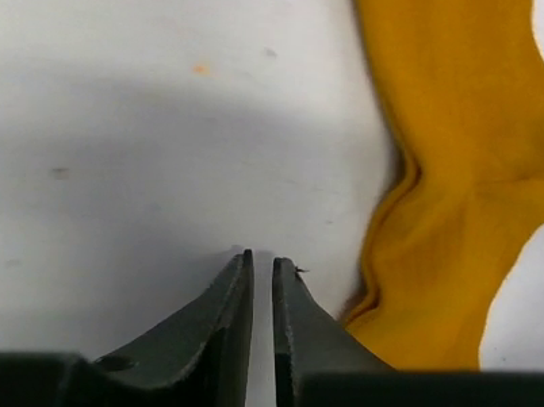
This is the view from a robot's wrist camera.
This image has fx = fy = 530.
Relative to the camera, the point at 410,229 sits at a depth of 0.18 m.
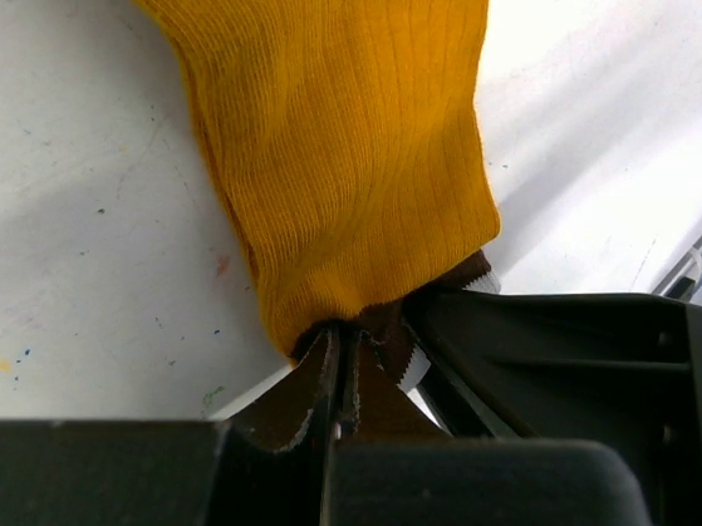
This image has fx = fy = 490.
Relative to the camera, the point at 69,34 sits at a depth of 0.08 m.
